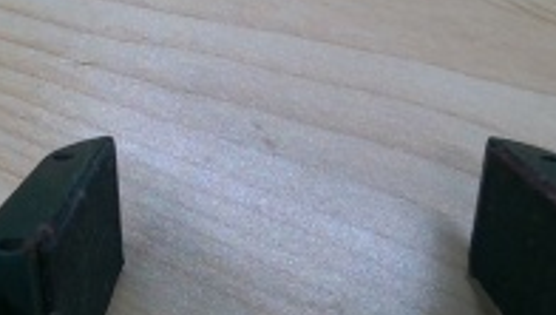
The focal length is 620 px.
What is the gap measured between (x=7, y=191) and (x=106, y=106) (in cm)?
2.6

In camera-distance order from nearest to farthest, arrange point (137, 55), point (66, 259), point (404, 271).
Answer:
point (66, 259), point (404, 271), point (137, 55)

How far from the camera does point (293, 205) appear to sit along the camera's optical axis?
11.6 cm

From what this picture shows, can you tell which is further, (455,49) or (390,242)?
(455,49)

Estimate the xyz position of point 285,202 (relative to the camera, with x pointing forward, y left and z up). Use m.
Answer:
(0.116, -0.001, -0.008)

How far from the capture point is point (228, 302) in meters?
0.106

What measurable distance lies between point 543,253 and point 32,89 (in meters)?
0.100

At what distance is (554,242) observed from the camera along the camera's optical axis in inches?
3.02

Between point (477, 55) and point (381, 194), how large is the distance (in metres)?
0.042

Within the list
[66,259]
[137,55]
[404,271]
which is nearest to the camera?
[66,259]

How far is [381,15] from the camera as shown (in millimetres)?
140

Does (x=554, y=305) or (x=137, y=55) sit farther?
(x=137, y=55)

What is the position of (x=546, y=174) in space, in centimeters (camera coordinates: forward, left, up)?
(8.2, -3.5, -0.2)

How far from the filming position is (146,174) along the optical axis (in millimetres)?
117

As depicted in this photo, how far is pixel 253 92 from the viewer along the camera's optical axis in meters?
0.128

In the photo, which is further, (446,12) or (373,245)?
(446,12)

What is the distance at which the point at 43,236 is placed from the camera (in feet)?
0.215

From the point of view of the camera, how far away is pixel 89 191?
80 millimetres

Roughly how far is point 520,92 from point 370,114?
33 millimetres

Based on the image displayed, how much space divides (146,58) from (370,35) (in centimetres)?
4.9

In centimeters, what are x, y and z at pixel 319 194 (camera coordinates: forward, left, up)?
(11.7, -0.8, -0.7)

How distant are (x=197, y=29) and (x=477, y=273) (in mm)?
76

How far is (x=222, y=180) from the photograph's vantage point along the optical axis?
0.118 metres
